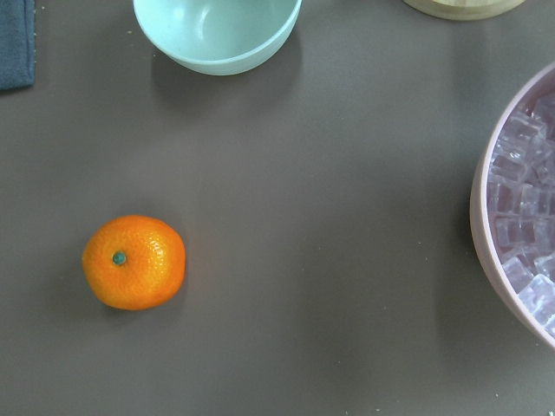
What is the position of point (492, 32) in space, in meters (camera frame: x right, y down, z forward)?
(0.180, -0.146, 0.335)

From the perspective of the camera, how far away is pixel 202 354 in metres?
0.317

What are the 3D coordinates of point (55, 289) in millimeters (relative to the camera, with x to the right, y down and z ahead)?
(-189, 70, 340)

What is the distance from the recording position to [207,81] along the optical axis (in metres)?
0.358

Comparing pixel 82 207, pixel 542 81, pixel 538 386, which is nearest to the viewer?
pixel 542 81

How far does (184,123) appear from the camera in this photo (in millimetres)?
353

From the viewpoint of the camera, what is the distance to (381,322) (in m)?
0.306

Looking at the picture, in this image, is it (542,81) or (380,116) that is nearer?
(542,81)

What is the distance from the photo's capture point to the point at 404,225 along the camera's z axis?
0.316 m

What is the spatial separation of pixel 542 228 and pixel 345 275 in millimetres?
138

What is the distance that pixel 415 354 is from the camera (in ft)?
0.981

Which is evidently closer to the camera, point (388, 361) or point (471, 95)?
point (388, 361)

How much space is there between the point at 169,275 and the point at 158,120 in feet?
0.476

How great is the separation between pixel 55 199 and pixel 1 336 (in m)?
0.124

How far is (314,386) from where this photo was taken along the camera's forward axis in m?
0.303

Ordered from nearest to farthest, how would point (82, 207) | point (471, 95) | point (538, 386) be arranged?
1. point (538, 386)
2. point (471, 95)
3. point (82, 207)

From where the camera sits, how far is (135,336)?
12.79 inches

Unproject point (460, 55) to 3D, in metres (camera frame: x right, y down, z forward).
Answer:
(0.152, -0.127, 0.335)

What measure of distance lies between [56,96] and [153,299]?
8.71 inches

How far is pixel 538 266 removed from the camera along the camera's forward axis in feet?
0.837

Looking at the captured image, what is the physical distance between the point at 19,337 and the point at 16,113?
0.665ft

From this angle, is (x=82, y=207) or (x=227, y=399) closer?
(x=227, y=399)

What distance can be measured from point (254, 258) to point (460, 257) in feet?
0.526
